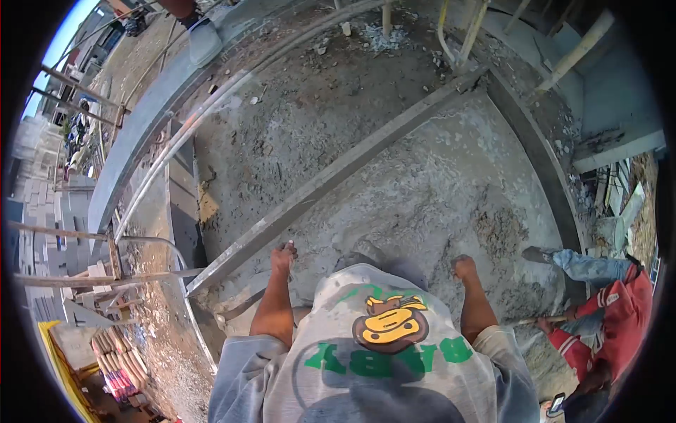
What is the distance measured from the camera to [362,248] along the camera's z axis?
3.890ft

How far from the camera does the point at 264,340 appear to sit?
11.70 inches

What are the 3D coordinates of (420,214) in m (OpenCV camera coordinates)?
(0.424, 0.018, 1.102)

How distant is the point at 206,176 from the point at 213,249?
1.754 ft

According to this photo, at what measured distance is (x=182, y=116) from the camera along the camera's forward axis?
140.6 centimetres

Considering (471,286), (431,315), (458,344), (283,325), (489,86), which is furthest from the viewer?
(489,86)

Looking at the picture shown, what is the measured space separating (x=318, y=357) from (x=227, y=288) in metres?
1.278

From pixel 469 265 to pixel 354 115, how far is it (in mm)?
1083

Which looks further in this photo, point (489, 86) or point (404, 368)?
point (489, 86)

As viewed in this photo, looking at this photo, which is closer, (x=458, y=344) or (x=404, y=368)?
(x=404, y=368)

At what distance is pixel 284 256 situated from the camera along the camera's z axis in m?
0.543

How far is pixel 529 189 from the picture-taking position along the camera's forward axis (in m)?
0.921

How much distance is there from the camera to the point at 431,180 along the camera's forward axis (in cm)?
106.9

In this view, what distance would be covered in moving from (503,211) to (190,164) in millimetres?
2111

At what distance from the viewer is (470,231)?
3.272ft

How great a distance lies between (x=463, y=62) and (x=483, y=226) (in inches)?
33.69

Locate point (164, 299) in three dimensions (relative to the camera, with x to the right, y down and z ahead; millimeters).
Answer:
(-1600, 802, 1357)

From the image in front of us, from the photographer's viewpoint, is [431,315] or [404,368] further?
[431,315]

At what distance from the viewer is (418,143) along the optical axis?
106.4 centimetres

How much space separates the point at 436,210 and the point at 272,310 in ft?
3.174

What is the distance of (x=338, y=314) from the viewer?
29.2 centimetres

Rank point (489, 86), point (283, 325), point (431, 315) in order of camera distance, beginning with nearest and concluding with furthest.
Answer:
point (431, 315) → point (283, 325) → point (489, 86)

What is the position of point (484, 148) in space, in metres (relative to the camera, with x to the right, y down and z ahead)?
(0.813, -0.350, 0.994)
